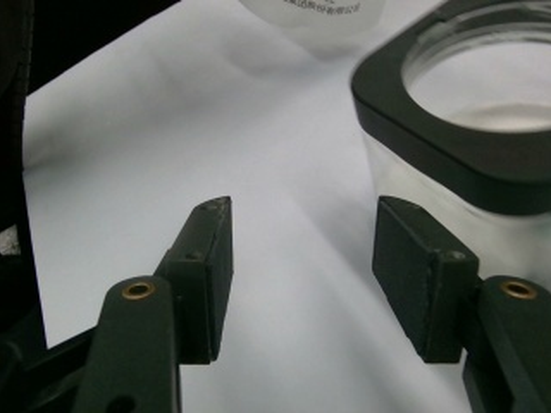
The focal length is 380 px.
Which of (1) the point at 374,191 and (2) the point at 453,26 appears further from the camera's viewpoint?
(1) the point at 374,191

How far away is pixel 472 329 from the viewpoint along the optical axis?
2.71 inches

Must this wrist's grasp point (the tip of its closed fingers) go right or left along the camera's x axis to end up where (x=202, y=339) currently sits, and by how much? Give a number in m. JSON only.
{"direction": "left", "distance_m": 0.023}

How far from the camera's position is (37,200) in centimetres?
28.5

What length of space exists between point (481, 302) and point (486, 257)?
10.0cm

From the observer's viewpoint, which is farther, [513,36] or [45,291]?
[45,291]

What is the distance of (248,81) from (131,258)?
15.5 cm

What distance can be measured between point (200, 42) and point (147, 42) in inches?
2.99

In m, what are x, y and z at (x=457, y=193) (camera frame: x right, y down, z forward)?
(0.047, -0.003, 0.097)

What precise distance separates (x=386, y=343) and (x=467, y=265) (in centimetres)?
8.7

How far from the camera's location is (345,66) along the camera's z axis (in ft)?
0.843

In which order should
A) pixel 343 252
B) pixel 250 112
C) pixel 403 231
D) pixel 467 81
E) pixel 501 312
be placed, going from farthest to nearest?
pixel 250 112, pixel 467 81, pixel 343 252, pixel 403 231, pixel 501 312

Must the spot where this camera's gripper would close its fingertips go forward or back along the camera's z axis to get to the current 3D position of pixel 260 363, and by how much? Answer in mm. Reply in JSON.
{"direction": "forward", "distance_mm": 45}

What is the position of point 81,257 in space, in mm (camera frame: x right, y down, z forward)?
(-120, 32, 231)

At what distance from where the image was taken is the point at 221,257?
0.085 m

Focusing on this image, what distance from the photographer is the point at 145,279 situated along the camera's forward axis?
73mm

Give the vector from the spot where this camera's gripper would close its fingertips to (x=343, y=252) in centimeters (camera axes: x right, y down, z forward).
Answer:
(2.3, 1.5, 6.3)

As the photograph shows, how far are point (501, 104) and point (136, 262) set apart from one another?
0.710ft

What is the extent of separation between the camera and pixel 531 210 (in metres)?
0.086

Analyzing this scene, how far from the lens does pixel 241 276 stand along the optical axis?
0.610 feet

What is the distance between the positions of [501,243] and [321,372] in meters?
0.091

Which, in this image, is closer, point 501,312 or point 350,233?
point 501,312

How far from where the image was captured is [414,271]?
80mm

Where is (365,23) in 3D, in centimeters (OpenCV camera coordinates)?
(6.6, -13.3, 27.0)

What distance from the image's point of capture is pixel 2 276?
29.5 cm

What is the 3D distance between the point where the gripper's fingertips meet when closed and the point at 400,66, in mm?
57

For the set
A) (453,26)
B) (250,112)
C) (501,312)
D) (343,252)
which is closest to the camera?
(501,312)
